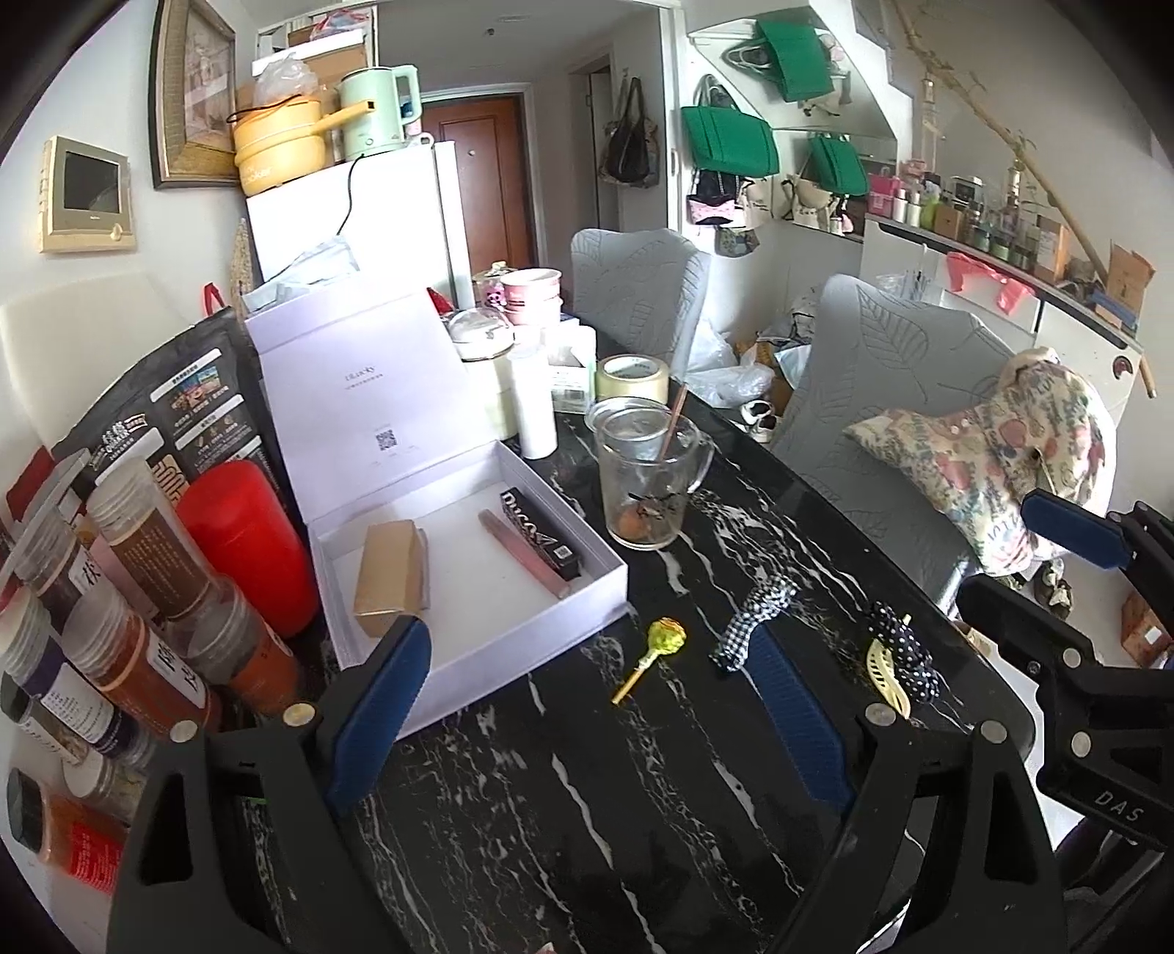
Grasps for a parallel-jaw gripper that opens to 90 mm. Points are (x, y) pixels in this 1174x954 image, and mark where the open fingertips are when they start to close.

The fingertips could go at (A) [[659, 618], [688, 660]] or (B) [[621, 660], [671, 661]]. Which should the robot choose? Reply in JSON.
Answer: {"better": "A", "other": "slips"}

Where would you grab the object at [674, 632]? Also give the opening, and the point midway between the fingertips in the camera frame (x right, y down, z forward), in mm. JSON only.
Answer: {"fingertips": [[636, 628], [677, 669]], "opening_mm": 49, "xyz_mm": [55, 117, 332]}

